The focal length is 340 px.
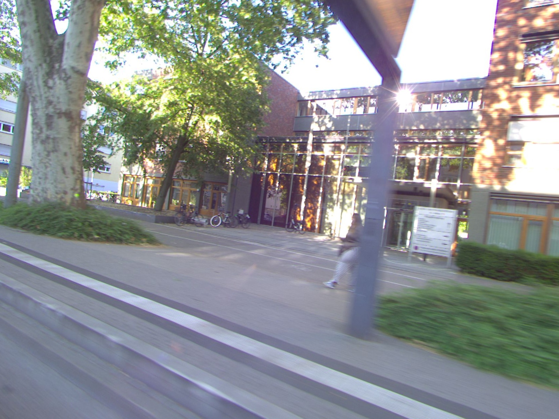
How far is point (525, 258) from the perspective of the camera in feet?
36.2

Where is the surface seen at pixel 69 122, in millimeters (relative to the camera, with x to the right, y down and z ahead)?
(-5304, -2121, 9046)

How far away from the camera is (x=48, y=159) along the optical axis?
361 inches

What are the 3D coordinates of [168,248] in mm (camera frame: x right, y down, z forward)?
(-3219, 1103, 10161)

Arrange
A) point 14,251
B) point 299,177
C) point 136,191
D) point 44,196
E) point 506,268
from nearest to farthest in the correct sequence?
point 14,251 → point 44,196 → point 506,268 → point 299,177 → point 136,191

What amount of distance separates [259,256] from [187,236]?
4.64 m

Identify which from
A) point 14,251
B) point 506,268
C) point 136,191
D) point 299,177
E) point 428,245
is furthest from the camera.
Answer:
point 136,191

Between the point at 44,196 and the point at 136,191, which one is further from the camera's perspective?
the point at 136,191

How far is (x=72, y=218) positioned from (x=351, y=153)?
19972 mm

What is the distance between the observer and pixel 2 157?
46.0 meters

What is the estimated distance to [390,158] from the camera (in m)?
3.58

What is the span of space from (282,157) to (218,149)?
862 cm

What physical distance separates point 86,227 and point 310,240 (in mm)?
12871

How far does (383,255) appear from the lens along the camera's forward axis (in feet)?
11.7

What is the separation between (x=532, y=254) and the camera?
11489 millimetres

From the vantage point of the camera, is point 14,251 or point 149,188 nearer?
point 14,251

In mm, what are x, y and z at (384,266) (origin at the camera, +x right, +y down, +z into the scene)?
(1127, 587, 3633)

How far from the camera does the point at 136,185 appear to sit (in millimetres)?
38519

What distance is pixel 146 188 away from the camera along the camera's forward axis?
35.0 m

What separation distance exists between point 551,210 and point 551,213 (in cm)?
10

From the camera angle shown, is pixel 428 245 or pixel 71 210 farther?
pixel 428 245

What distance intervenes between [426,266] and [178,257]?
947cm

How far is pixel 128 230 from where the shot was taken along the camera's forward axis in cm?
970
